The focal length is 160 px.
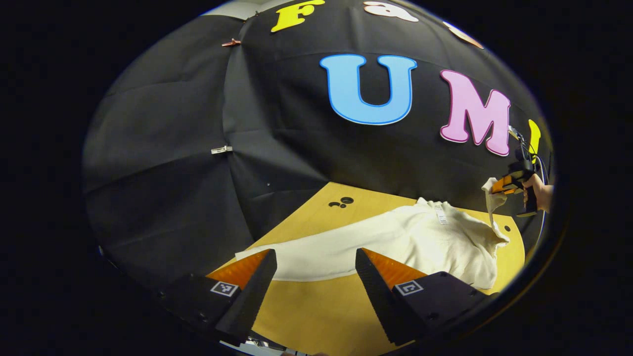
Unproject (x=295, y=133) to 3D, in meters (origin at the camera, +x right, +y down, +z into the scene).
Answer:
(-0.090, -0.241, 0.664)

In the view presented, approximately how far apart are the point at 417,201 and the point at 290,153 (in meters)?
0.635

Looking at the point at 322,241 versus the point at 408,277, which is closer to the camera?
the point at 408,277

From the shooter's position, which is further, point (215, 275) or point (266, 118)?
point (266, 118)

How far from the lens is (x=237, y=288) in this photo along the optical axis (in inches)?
2.62

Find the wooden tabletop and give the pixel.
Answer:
(316, 306)

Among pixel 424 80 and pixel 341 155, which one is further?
pixel 341 155

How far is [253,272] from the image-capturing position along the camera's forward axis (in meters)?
0.097

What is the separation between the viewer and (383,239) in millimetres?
411

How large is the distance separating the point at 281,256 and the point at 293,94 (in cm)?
65.8

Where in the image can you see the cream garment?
(435, 242)

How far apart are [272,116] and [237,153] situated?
0.251m

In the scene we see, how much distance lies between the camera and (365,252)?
135 millimetres

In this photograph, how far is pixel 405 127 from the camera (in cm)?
44.6

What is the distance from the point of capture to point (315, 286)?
0.913ft

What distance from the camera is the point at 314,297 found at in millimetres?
249

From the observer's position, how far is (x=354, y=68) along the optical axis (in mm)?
399

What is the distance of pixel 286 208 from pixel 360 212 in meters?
0.396

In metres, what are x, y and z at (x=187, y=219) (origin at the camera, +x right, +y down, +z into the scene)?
(-0.536, 0.179, 0.480)
